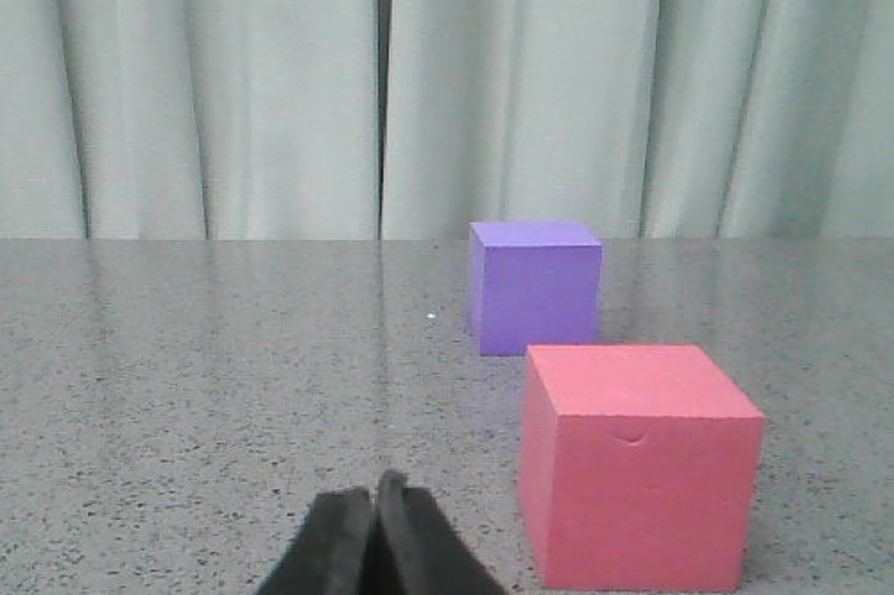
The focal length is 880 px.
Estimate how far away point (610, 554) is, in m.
0.266
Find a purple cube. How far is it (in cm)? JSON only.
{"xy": [534, 271], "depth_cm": 44.9}
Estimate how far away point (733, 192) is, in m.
0.712
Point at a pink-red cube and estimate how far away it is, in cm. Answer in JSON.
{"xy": [642, 438], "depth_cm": 25.2}
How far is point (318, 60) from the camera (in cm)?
67.6
